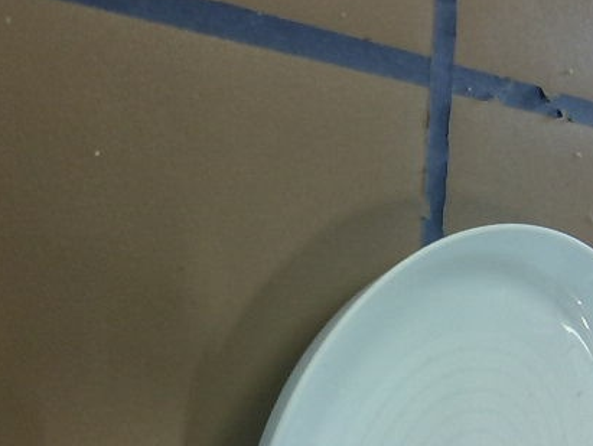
(1) How far from the camera would you say pixel <501, 169> is? No need to be exact.
Solution: 24 cm
(2) As seen in the photo, which lies farther from the camera: pixel <91, 299> or pixel <504, 204>?
Solution: pixel <504, 204>
(3) Tell me the distance from the viewpoint to pixel <396, 175>. No need to be exact.
Solution: 21 cm
(4) What's the depth to pixel <501, 191>? No need to be exact.
Solution: 24 cm
(5) Pixel <504, 204> to pixel <396, 175>, how far? No need to be exact.
Solution: 5 cm
(6) Measure pixel <367, 280> to pixel <488, 165>, straight line. No need to be exact.
Solution: 6 cm
(7) Estimate the distance between the camera and pixel <488, 165>. No need to be exact.
Solution: 23 cm
